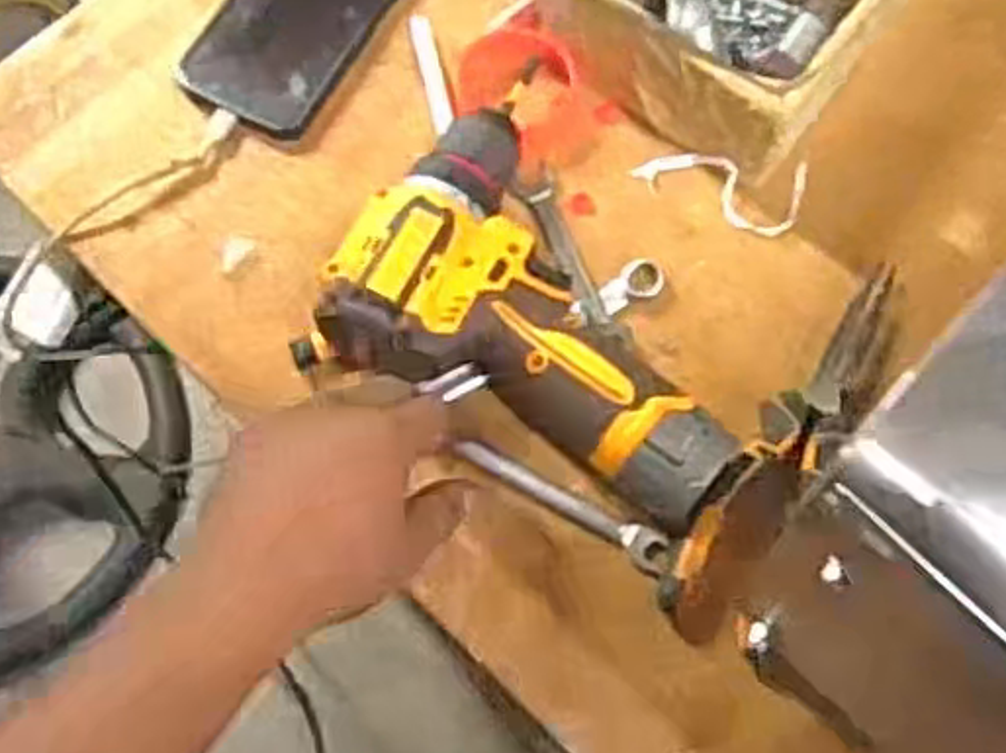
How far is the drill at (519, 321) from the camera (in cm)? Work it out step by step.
Endpoints: (325, 265), (745, 462)
Physical span ≈ 22.6 cm
Span in pixels = √((745 - 325)² + (462 - 265)²) = 464 px
Focal length ≈ 1240 px
Distance = focal length × physical span / span in pixels = 1240 × 22.6 / 464 = 60.4 cm
